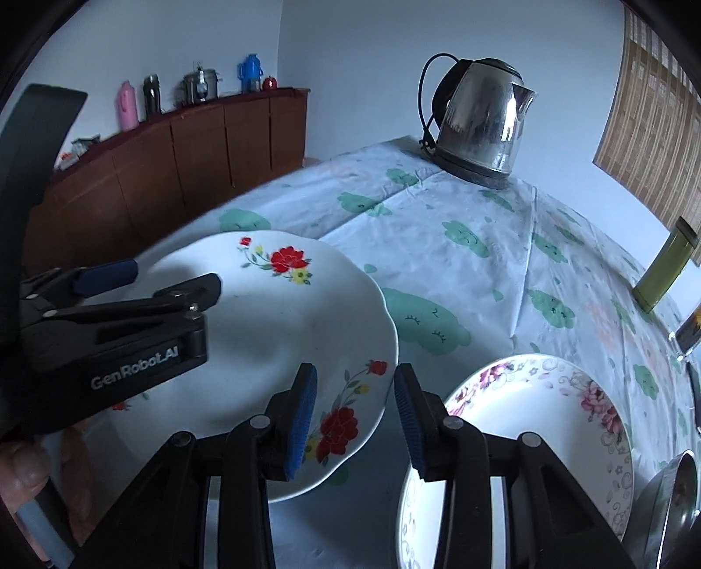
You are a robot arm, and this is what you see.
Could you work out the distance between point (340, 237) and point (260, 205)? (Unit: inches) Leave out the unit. 4.1
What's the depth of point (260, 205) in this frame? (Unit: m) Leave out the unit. 0.269
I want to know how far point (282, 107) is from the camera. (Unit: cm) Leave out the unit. 163.4
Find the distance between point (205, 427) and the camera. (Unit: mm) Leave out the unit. 118
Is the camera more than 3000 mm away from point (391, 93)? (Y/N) N
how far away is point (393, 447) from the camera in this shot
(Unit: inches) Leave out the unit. 5.1
